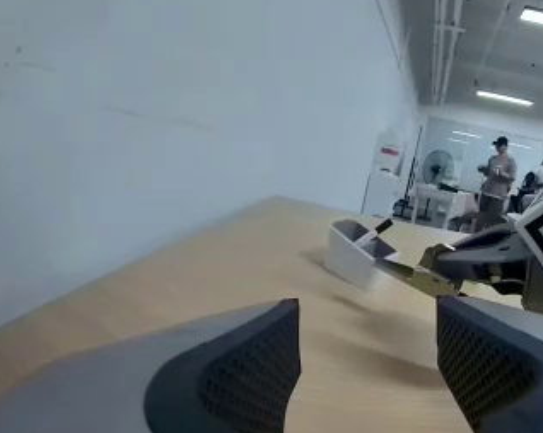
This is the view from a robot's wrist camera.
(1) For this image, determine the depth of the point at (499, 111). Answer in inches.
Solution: Around 125.2 inches.
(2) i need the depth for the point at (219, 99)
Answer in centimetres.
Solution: It's roughly 73.4 centimetres from the lens.
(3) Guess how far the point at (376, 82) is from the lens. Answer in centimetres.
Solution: About 192.1 centimetres from the camera.
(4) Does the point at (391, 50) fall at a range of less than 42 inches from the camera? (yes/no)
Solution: no
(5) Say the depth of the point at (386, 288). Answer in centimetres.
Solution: Roughly 43.2 centimetres.
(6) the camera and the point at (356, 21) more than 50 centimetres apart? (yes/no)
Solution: yes
